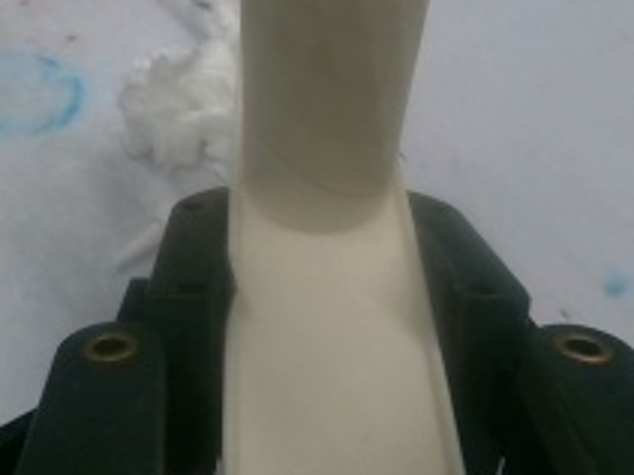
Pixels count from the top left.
What's the depth of the cream shaft seen at (x=329, y=91) in this frame?
A) 48 cm
B) 27 cm
C) 9 cm
D) 15 cm

C) 9 cm

Estimate the camera's range to the spot at (x=280, y=419).
A) 8 cm
B) 17 cm

A) 8 cm

How far off is the spot at (x=283, y=458) from whoever took this picture?
A) 7 cm
B) 12 cm

A) 7 cm

Find the distance between the spot at (x=280, y=419) and the spot at (x=335, y=178).
A) 2 cm
B) 4 cm

B) 4 cm

is the camera less than 24 cm away from the spot at (x=335, y=178)
A) Yes
B) No

A) Yes

How far into the scene is the spot at (x=4, y=28), counting from the camera?
A) 24 cm
B) 12 cm

A) 24 cm

Can you see whether the spot at (x=310, y=64) or the spot at (x=31, y=22) is farther from the camera?
A) the spot at (x=31, y=22)
B) the spot at (x=310, y=64)

A) the spot at (x=31, y=22)

